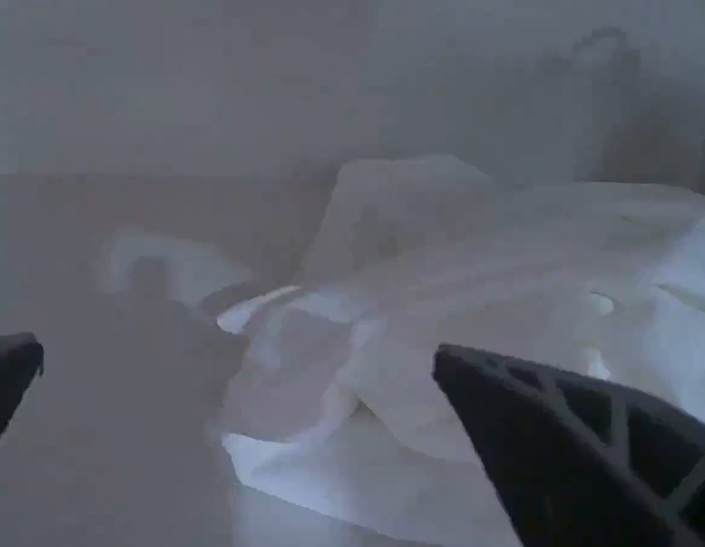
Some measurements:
sensor-to-spot at [443, 51] distance: 657mm
the spot at [572, 393] depth value: 94mm
depth to the spot at [364, 35]: 627mm
distance the spot at [443, 51] to the spot at [639, 84]: 264mm
the spot at [639, 84] distance from lens: 735mm
the spot at [361, 158] camera range: 698mm
the spot at [369, 16] depth: 617mm
